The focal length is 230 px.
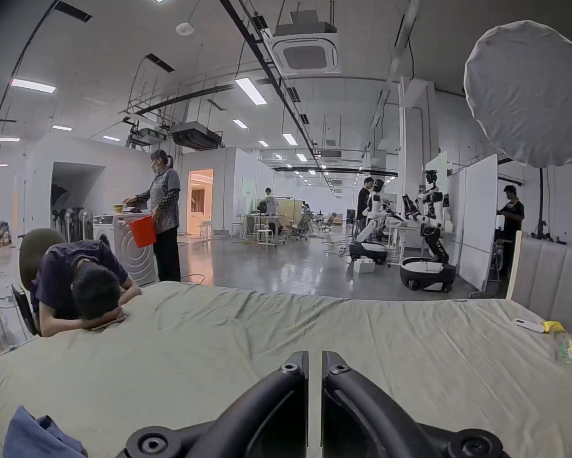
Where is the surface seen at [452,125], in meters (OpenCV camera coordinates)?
(4.949, -3.415, 5.251)

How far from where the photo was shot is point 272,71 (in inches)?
161.93

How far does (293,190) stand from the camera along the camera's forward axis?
7512mm

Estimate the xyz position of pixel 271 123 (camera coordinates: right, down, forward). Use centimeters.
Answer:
(-58.0, -367.3, 741.0)

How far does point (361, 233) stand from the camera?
13.142ft

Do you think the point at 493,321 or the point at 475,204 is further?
the point at 475,204

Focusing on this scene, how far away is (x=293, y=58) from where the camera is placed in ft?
9.369

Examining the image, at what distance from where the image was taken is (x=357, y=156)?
7.334 metres

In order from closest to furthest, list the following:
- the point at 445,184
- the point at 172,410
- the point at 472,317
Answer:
1. the point at 172,410
2. the point at 472,317
3. the point at 445,184

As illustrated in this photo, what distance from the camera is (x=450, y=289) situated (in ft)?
7.222

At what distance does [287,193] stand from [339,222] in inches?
81.23

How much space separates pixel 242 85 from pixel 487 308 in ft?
16.218

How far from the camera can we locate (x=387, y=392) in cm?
36.6

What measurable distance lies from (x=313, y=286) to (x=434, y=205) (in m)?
1.819

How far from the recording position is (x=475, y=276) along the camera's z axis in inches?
87.51

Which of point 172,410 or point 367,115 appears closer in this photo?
point 172,410

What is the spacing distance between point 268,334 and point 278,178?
23.898 ft

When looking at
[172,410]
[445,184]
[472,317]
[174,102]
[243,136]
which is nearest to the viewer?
[172,410]

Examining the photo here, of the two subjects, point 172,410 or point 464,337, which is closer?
point 172,410

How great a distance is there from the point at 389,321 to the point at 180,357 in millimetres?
701

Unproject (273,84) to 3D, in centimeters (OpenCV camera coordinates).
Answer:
(-34.9, -306.4, 419.7)

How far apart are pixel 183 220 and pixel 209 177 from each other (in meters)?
1.684

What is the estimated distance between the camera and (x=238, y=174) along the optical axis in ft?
23.740
